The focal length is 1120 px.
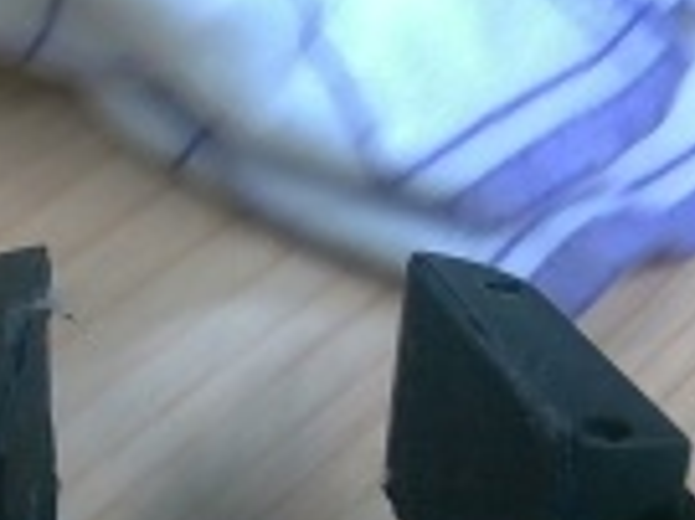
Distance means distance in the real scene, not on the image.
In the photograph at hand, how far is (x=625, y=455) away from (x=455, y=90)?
0.228 feet

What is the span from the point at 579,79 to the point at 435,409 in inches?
2.41

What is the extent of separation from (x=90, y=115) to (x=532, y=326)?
8.2 cm

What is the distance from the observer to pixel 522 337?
89mm

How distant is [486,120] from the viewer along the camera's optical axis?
0.137 metres

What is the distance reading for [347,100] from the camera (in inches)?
5.27

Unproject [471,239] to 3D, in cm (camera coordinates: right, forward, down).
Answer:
(1.4, 13.9, -0.2)

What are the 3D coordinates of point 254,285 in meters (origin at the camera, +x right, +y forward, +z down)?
(-0.012, 0.140, 0.003)

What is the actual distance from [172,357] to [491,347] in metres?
0.055

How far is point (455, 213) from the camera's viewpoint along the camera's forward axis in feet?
0.449

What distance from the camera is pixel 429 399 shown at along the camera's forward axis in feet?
0.315

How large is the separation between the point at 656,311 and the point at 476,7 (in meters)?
0.043

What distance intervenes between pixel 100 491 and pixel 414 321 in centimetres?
4.5

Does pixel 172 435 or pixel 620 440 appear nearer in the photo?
pixel 620 440

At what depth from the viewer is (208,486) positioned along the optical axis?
0.409 ft

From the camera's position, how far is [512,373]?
8.4 cm

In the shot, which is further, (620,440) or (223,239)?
(223,239)

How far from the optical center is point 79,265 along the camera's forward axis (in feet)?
0.451

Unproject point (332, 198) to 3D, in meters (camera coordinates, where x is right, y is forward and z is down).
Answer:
(-0.002, 0.140, -0.008)

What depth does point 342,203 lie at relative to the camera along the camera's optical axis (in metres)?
0.140

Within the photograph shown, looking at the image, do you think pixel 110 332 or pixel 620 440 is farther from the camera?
pixel 110 332
